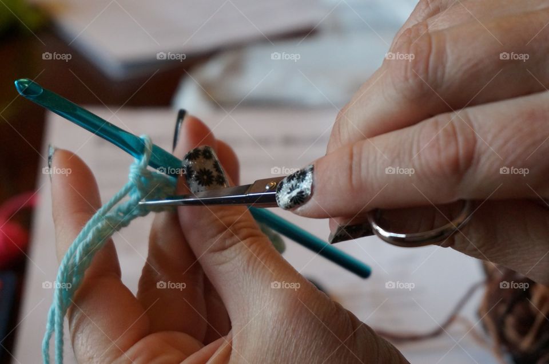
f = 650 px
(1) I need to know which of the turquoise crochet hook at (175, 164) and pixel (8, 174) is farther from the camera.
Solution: pixel (8, 174)
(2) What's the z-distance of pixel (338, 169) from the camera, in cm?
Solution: 16.3
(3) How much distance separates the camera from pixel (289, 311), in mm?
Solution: 174
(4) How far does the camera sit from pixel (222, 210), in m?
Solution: 0.197
